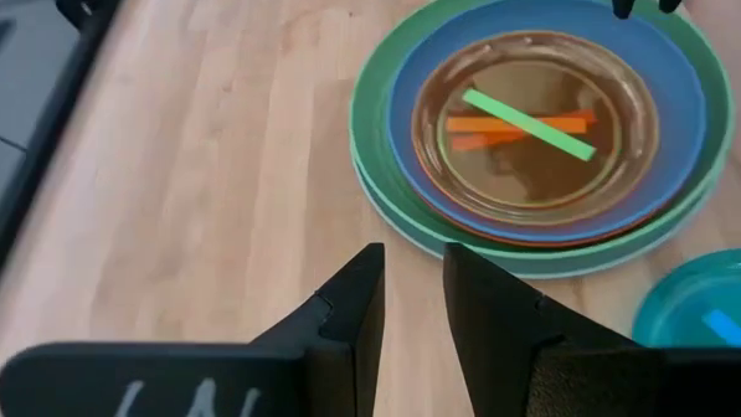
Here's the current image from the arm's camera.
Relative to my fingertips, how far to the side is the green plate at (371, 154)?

left by 1.5 cm

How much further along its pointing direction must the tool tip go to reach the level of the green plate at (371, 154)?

18.6 cm

